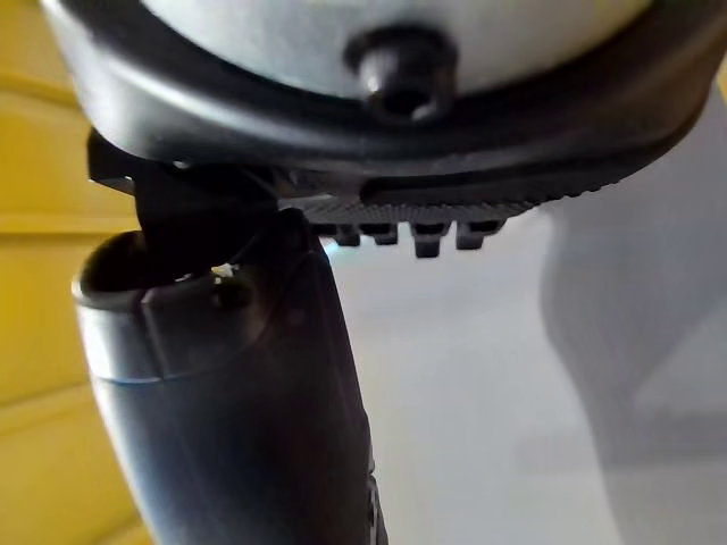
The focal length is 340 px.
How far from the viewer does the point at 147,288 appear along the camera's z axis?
63 millimetres

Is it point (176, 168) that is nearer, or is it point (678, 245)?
point (176, 168)

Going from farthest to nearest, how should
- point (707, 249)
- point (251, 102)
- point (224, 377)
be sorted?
point (707, 249)
point (224, 377)
point (251, 102)

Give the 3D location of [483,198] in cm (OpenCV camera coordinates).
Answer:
(2.6, -1.8, 7.8)

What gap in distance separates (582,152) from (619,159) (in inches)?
0.40

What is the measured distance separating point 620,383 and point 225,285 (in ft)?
0.635

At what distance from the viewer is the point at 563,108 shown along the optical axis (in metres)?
0.060

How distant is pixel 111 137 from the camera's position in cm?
7.2

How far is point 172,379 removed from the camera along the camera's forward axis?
2.67 inches

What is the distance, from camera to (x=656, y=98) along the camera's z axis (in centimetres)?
6.1

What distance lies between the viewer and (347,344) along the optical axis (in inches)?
2.96

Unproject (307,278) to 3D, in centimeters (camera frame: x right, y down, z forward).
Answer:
(-1.2, 0.0, 6.7)

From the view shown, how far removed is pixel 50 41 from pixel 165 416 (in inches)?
5.37

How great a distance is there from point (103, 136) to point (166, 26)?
0.099 feet

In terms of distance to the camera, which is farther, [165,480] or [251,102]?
[165,480]

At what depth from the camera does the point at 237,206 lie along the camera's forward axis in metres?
0.065

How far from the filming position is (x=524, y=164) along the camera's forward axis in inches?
2.73

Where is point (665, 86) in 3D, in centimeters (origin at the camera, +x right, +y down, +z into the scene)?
(5.2, -3.4, 6.0)

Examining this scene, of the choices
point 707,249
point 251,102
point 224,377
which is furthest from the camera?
point 707,249

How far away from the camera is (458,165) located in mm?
64

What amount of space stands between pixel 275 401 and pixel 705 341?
0.198 m

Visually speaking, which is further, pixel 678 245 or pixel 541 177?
pixel 678 245
